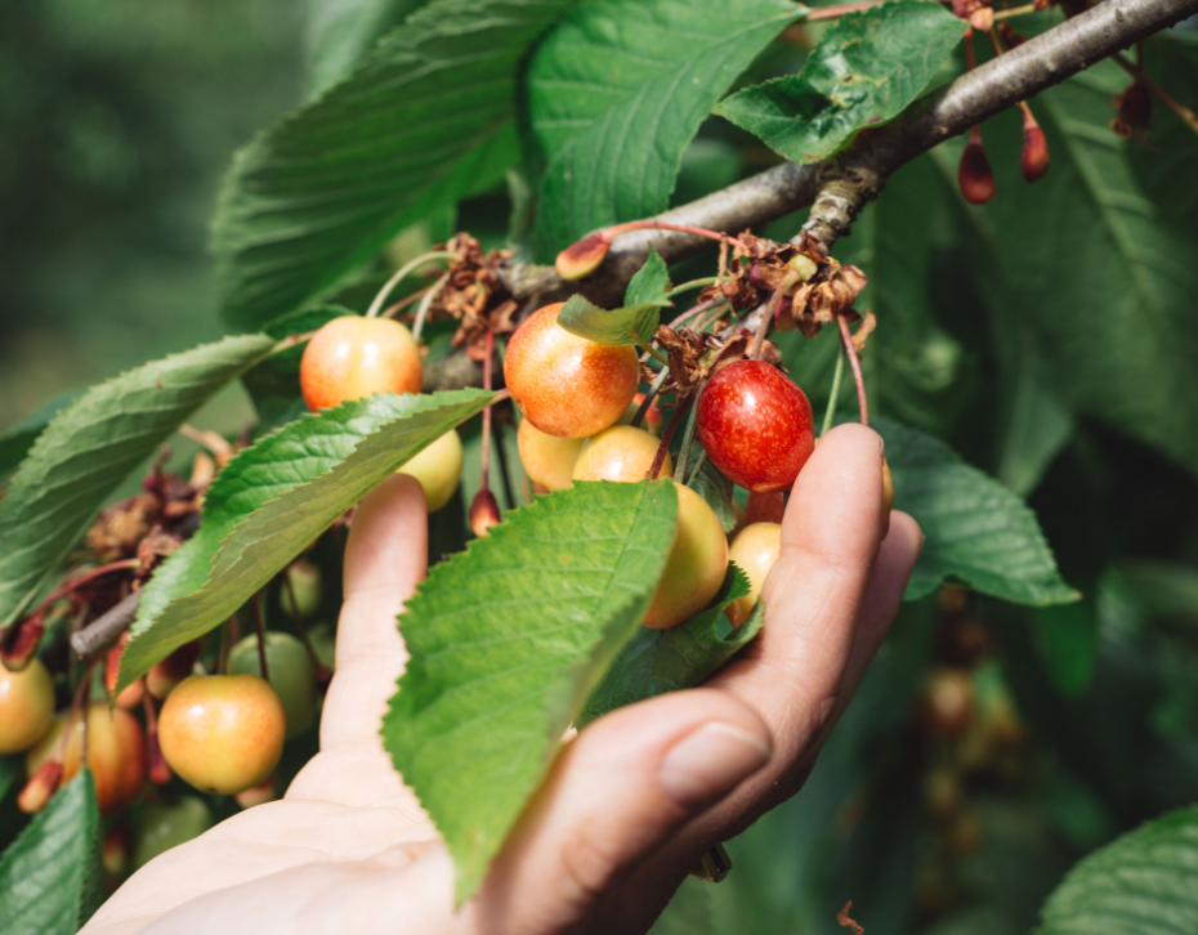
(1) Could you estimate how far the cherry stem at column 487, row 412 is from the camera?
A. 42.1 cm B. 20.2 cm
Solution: B.
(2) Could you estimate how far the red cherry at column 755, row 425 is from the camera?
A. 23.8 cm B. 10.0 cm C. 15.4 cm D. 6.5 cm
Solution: C.
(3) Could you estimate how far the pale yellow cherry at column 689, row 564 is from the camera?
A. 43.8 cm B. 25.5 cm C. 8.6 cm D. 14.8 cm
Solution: D.
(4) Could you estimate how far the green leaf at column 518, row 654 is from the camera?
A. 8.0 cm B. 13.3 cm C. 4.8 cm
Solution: B.
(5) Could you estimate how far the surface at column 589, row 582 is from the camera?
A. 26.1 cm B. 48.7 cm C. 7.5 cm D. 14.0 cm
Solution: D.
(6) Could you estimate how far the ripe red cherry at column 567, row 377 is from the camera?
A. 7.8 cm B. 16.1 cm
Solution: B.
